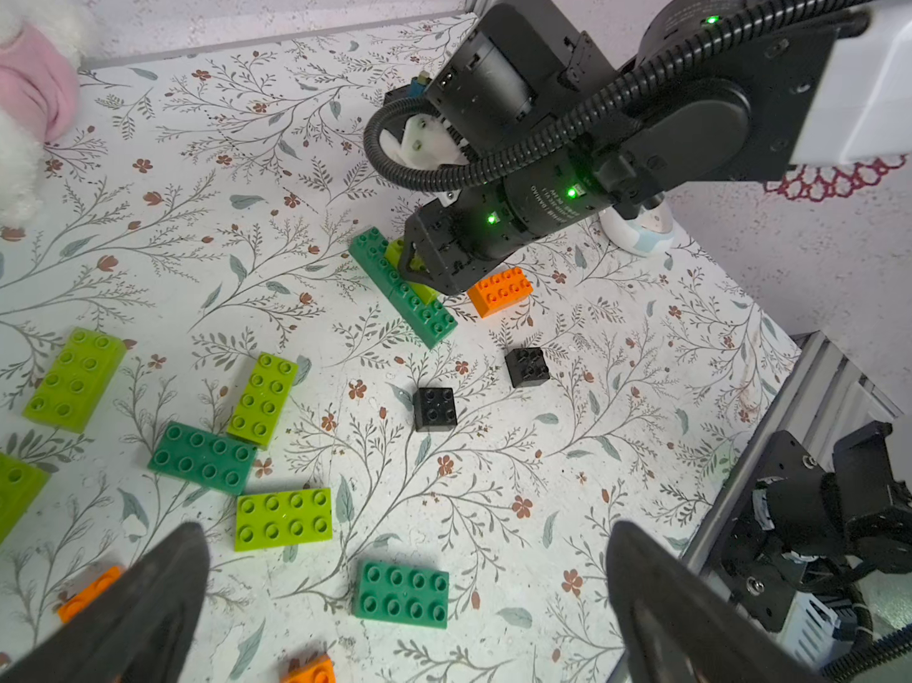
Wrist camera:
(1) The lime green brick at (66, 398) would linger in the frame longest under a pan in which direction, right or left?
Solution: Left.
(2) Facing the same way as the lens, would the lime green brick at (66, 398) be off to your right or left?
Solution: Left.
